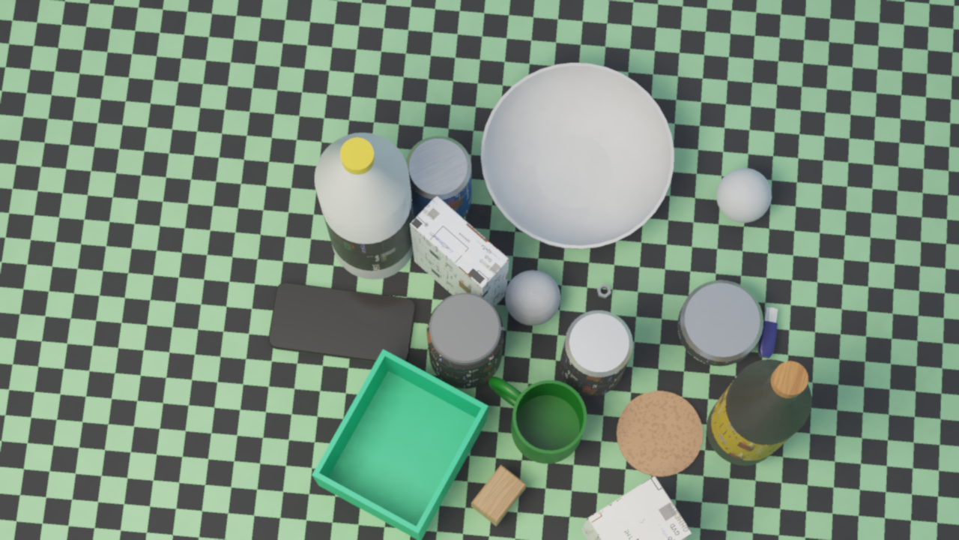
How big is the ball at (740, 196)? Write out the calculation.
Physical size ≈ 5.6 cm
Edge pixels: (719, 207), (768, 183)
Size in the image = √((768 − 719)² + (207 − 183)²) = 55 px
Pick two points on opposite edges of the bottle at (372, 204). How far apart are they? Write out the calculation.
Physical size ≈ 8.6 cm
Edge pixels: (323, 217), (411, 195)
Size in the image = √((411 − 323)² + (217 − 195)²) = 91 px
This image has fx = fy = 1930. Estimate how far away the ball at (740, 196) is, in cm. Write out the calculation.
Depth = focal length × physical size ÷ size in the image = 1930 × 5.6 ÷ 55 = 196.5 cm
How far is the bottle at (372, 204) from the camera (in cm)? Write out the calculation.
Depth = focal length × physical size ÷ size in the image = 1930 × 8.6 ÷ 91 = 182.4 cm
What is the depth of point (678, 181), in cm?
203.5
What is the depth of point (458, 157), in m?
1.913
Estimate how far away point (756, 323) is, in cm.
196.5
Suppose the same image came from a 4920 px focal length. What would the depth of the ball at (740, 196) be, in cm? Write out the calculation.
Depth = focal length × physical size ÷ size in the image = 4920 × 5.6 ÷ 55 = 500.9 cm
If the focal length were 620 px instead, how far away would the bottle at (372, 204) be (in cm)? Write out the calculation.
Depth = focal length × physical size ÷ size in the image = 620 × 8.6 ÷ 91 = 58.6 cm
